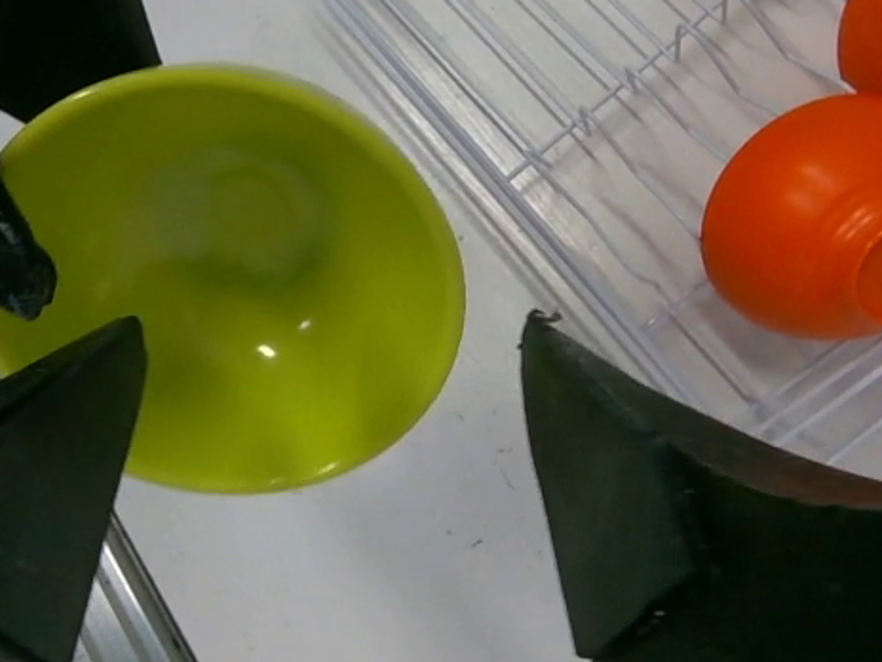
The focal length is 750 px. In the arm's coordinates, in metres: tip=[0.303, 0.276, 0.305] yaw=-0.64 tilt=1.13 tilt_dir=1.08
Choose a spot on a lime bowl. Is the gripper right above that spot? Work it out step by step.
Lime bowl: pixel (223, 206)
Where the gripper would land: (383, 355)
Error right in the image ≈ -0.036 m
Error up in the image ≈ 0.037 m
Image right, in the arm's axes = (cos(yaw), sin(yaw)) = (cos(-0.64), sin(-0.64)) = (0.802, -0.597)
Image up, in the arm's axes = (-sin(yaw), cos(yaw)) = (0.597, 0.802)
Move = error right * image right + error up * image up = -0.036 * (0.802, -0.597) + 0.037 * (0.597, 0.802) = (-0.007, 0.051) m
New position = tip + move = (0.303, 0.276) + (-0.007, 0.051) = (0.296, 0.327) m
Distance to move = sqrt((-0.007)^2 + 0.051^2) = 0.051 m
Lined up (within 0.02 m)? 0.051 >= 0.02, so no
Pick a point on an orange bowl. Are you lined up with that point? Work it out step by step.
Orange bowl: pixel (824, 240)
Where the gripper would land: (383, 355)
Error right in the image ≈ 0.137 m
Error up in the image ≈ 0.052 m
Image right, in the arm's axes = (cos(yaw), sin(yaw)) = (cos(-0.64), sin(-0.64)) = (0.802, -0.597)
Image up, in the arm's axes = (-sin(yaw), cos(yaw)) = (0.597, 0.802)
Move = error right * image right + error up * image up = 0.137 * (0.802, -0.597) + 0.052 * (0.597, 0.802) = (0.141, -0.040) m
New position = tip + move = (0.303, 0.276) + (0.141, -0.040) = (0.444, 0.236) m
Distance to move = sqrt(0.141^2 + (-0.040)^2) = 0.147 m
Lined up (within 0.02 m)? 0.147 >= 0.02, so no
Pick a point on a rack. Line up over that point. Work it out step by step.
Rack: pixel (582, 59)
Where the gripper would land: (383, 355)
Error right in the image ≈ 0.053 m
Error up in the image ≈ 0.193 m
Image right, in the arm's axes = (cos(yaw), sin(yaw)) = (cos(-0.64), sin(-0.64)) = (0.802, -0.597)
Image up, in the arm's axes = (-sin(yaw), cos(yaw)) = (0.597, 0.802)
Move = error right * image right + error up * image up = 0.053 * (0.802, -0.597) + 0.193 * (0.597, 0.802) = (0.158, 0.123) m
New position = tip + move = (0.303, 0.276) + (0.158, 0.123) = (0.461, 0.399) m
Distance to move = sqrt(0.158^2 + 0.123^2) = 0.200 m
Already lined up (within 0.02 m)? 0.200 >= 0.02, so no
